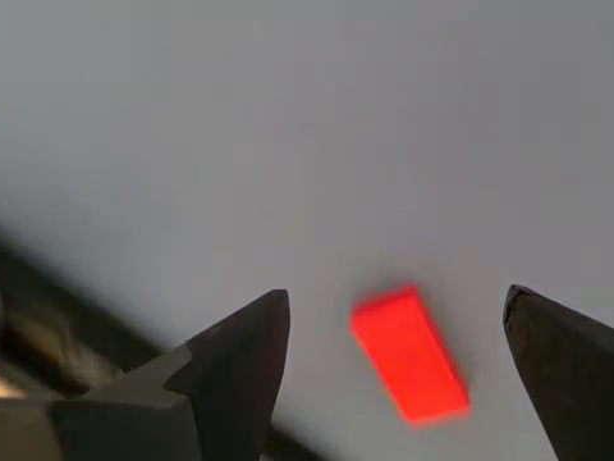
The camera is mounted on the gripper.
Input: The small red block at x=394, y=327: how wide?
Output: I'd put it at 29 millimetres.
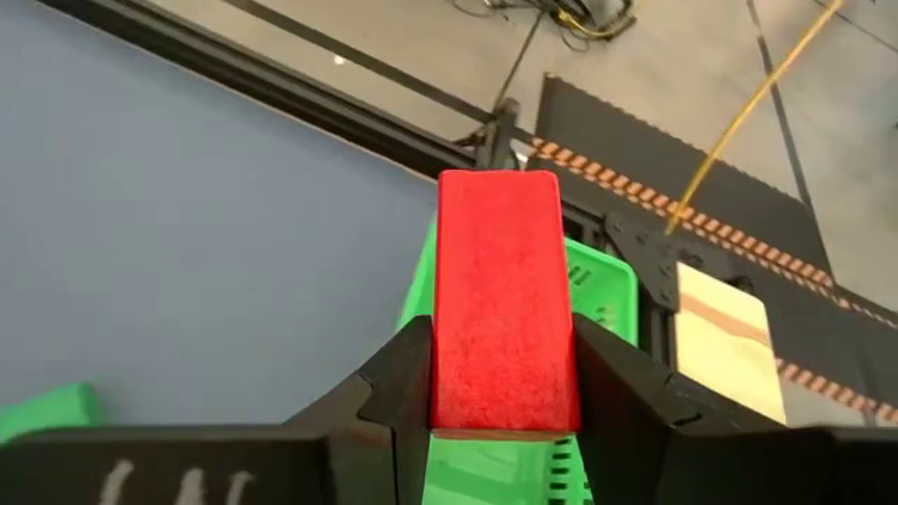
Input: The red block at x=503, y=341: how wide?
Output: I'd put it at 29 millimetres.
